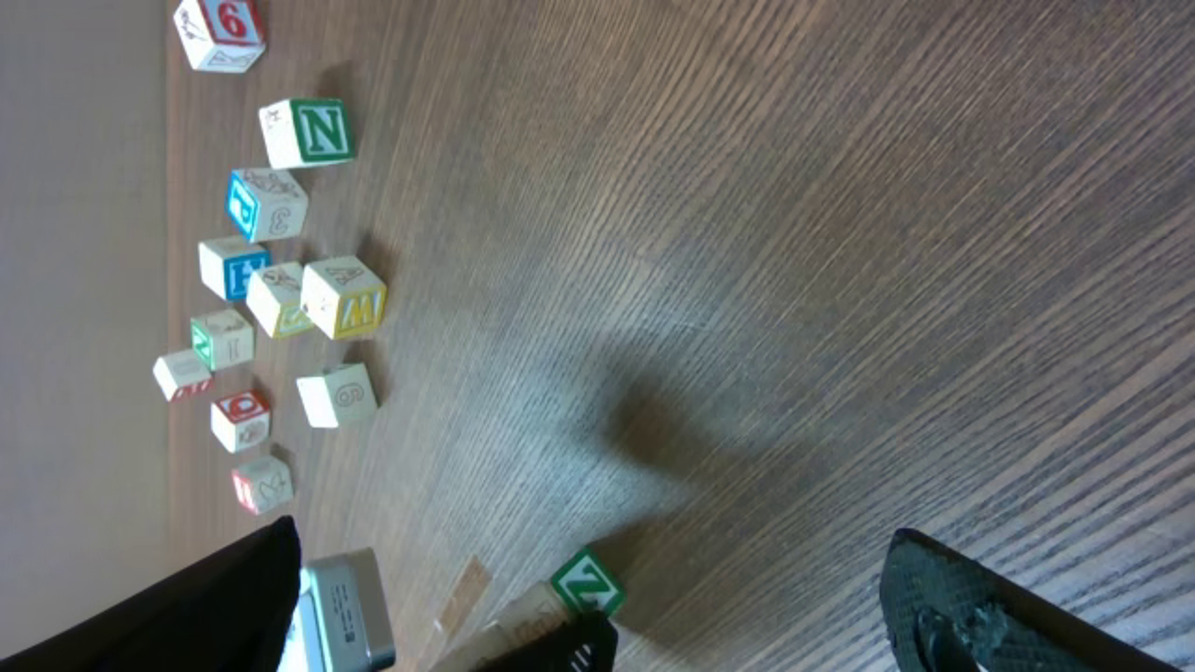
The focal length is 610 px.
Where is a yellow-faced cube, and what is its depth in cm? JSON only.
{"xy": [342, 299], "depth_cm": 30.5}
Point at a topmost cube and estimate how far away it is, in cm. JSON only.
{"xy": [217, 40], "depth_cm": 31.4}
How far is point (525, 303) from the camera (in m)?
0.27
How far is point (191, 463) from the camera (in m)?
0.61
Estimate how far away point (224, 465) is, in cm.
55.4
